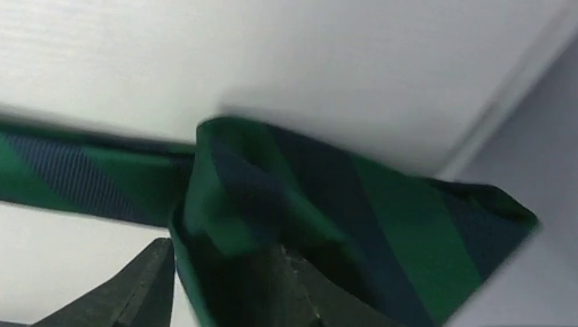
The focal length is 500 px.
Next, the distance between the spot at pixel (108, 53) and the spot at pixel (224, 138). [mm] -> around 45 mm
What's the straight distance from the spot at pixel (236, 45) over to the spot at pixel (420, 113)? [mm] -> around 66 mm
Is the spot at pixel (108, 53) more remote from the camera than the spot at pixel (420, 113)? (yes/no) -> no
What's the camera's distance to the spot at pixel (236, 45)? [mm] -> around 149 mm
